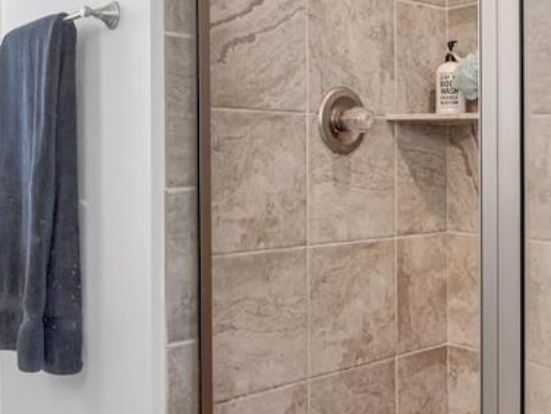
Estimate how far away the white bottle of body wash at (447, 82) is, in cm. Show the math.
Endpoints: (450, 39), (450, 115)
Real size: about 18.2 cm
Size in pixels = 115 - 39 = 76 px
Focal length: about 770 px
Depth = focal length * real size / size in pixels = 770 * 18.2 / 76 = 184.4 cm
